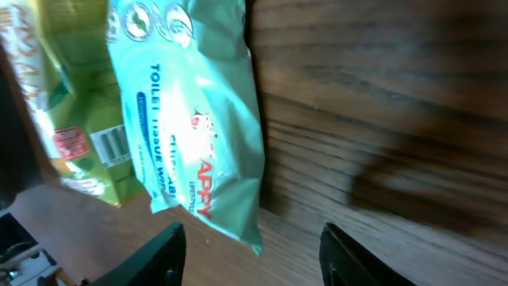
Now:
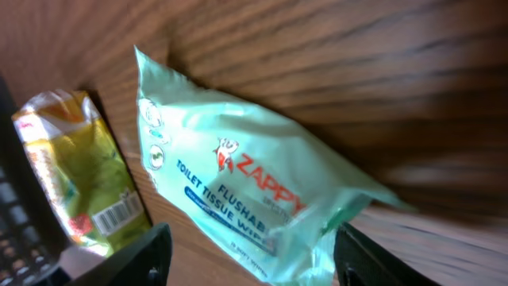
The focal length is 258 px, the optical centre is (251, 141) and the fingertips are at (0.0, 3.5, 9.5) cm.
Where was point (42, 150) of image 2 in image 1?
[17, 6]
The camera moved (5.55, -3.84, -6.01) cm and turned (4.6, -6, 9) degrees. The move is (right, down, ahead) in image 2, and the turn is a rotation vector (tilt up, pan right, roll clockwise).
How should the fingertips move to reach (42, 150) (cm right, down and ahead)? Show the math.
Same point in image 1: (17, 6)
Lens distortion: small
Without the rotation = (17, 6) rotated by (-4.6, 6, -9) degrees = (54, 73)
Disparity in y = 73 - 150 = -77 px
Pixels from centre = 73 - 141 = -68 px
Depth = (focal length * move down - pixels from centre * move ahead) / disparity = (258 * (-3.84) - (-68) * (-6.01)) / (-77) = (-990.72 - 408.68) / (-77) = -1399.4 / (-77) = 18.2 cm
Right of the camera: about -14.9 cm
Down from the camera: about 0.6 cm
Offset = (right, down, depth) - fingertips = (-14.9, 0.6, 18.2) - (0.0, 3.5, 9.5) = (-14.9, -2.9, 8.7) cm
Between the fingers? no
